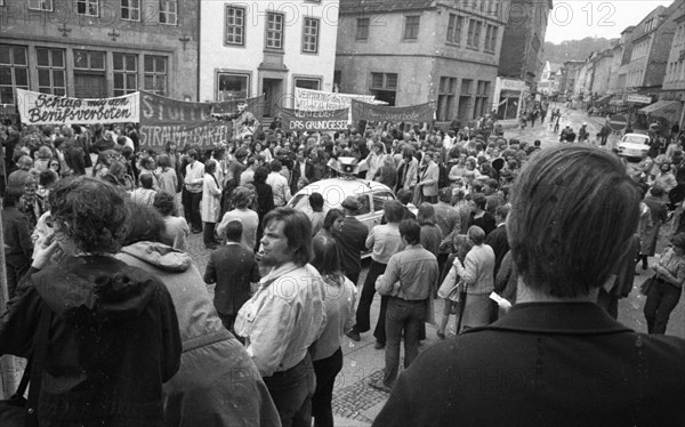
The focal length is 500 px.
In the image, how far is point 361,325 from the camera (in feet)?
21.2

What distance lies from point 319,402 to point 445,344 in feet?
10.3

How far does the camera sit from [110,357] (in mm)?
1786

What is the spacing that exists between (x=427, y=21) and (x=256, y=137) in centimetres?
2047

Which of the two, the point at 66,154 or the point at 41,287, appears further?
the point at 66,154

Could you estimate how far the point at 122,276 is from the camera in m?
1.79

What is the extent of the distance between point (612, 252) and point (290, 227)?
7.70 feet

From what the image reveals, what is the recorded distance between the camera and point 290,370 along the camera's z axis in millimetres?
3166

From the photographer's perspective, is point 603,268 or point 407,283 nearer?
point 603,268

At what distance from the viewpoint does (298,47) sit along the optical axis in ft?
96.7

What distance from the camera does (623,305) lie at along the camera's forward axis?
8.20 metres

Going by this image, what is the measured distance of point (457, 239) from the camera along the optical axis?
6.34 metres

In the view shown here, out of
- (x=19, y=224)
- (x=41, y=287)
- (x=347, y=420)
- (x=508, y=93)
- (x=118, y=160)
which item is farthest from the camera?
(x=508, y=93)

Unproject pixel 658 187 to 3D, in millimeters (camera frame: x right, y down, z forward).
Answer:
(6243, -508, 9805)

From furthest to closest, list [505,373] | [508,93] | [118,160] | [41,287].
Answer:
1. [508,93]
2. [118,160]
3. [41,287]
4. [505,373]

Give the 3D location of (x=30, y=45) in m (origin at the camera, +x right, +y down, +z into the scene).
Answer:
(-13.74, -7.41, 21.81)

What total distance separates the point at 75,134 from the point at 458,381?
15.4 m

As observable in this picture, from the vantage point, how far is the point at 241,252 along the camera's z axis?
491 cm

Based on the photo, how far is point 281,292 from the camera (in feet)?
9.78

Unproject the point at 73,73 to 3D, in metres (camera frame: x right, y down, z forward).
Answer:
(-12.63, -6.57, 23.28)

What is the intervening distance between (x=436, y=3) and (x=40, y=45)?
2125cm

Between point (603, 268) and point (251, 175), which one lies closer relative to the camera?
point (603, 268)

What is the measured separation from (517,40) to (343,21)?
20391mm
